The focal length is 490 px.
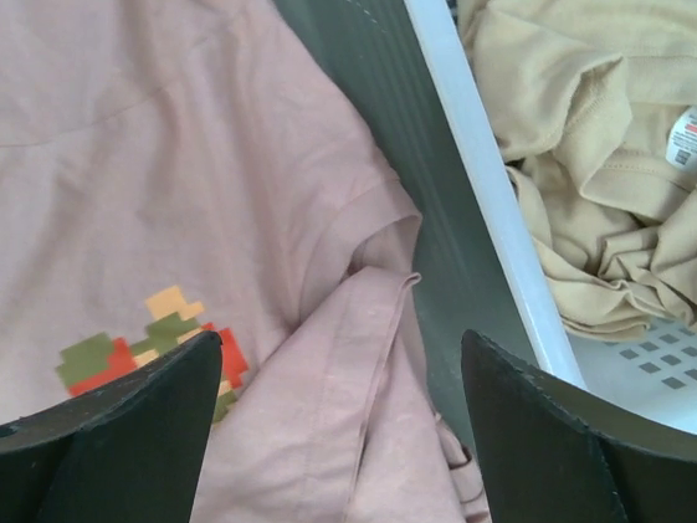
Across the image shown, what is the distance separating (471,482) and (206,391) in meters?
0.19

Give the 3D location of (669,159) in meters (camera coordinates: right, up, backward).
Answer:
(0.158, 0.050, -0.238)

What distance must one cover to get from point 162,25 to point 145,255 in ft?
0.42

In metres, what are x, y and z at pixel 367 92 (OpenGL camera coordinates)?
(0.011, 0.097, -0.282)

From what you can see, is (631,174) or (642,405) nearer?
(642,405)

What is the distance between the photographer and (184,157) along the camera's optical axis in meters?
0.27

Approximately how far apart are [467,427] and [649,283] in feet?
0.43

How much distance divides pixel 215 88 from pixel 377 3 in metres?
0.10

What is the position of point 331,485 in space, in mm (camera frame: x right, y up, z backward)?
(-10, -124, -265)

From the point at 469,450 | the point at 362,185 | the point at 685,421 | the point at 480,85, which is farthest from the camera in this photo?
the point at 469,450

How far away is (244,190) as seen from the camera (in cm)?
27.4

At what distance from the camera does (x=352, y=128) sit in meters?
0.27

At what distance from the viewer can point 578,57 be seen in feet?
0.70

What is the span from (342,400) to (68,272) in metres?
0.17

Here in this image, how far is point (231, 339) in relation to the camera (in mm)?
279

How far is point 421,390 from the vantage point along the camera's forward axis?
0.26 meters

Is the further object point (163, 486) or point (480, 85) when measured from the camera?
point (480, 85)

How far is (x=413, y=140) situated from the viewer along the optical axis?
0.28 meters

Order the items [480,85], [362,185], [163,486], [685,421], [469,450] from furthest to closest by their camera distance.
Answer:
[469,450]
[362,185]
[480,85]
[685,421]
[163,486]

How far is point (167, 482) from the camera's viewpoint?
0.329 ft

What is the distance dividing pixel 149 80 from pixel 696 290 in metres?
0.30

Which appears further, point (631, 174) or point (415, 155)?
point (415, 155)

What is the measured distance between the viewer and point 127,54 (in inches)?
10.73
